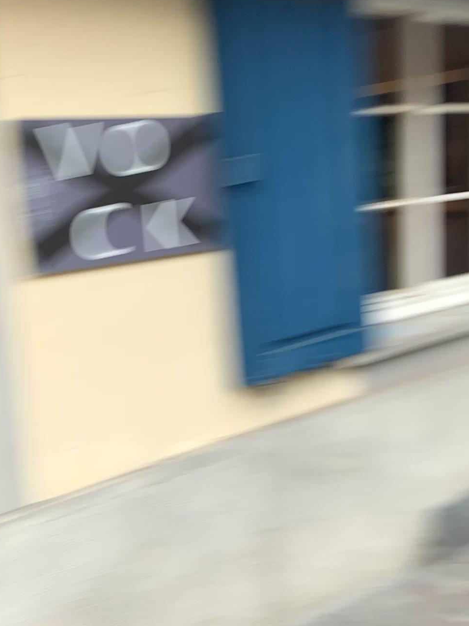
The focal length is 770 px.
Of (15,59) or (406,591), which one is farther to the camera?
(406,591)

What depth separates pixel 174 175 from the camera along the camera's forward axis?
85.1 inches

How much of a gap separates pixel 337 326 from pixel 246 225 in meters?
0.53

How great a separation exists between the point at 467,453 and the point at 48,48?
2.32 m

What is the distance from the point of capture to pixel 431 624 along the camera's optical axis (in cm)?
265

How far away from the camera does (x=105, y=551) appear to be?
213 centimetres

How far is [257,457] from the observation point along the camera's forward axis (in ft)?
8.06

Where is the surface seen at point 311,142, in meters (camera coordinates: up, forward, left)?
(0.54, 2.45, -0.25)

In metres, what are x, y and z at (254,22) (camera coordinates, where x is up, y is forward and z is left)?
(0.86, 2.26, -0.06)

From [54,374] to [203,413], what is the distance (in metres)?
0.52

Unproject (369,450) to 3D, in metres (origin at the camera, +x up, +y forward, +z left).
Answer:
(-0.49, 2.82, -0.49)

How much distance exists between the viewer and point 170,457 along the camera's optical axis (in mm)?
2256

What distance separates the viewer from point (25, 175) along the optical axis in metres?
1.89

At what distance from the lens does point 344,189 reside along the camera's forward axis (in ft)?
8.41

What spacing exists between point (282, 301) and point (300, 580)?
966 mm

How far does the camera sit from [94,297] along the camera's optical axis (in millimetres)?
2054

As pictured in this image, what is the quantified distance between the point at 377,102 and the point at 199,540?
179 centimetres

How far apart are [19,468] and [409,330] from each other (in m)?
1.62

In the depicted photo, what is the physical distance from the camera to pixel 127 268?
6.90 ft
